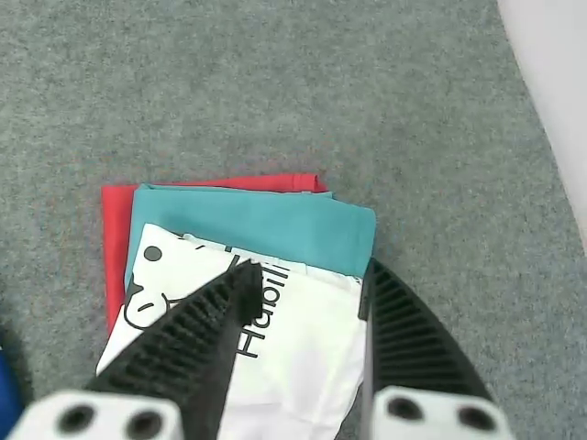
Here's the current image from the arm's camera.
Need the closer of the white shirt at (x=293, y=367) and pixel (x=548, y=326) to the camera. Tell me briefly.
Answer:
the white shirt at (x=293, y=367)
camera to the teal shirt at (x=267, y=225) distance pls
Tell me briefly.
Answer:
Around 29.0 cm.
If I'm looking through this camera, how far away is the red shirt at (x=114, y=242)? Tell me briefly.
Answer:
Around 30.4 cm.
Checking: how far is pixel (x=382, y=261) from my camera right now? Answer in a sentence.
Answer:
I'd say 34.7 cm.
How far apart, point to point, are the red shirt at (x=114, y=242) and the teal shirt at (x=267, y=225)? Tell me briefly.
Answer:
About 11.4 cm.
Estimate the camera's range to pixel (x=380, y=421). Tell me briefly.
Answer:
Close to 7.3 cm.
So how far away from us is pixel (x=450, y=226) in this picture? Answer in a sentence.
Answer:
Pixel (x=450, y=226) sits about 36.5 cm away.
So how far away from us is pixel (x=126, y=324) in this picture? Tell me briefly.
Answer:
25.5 cm, roughly.
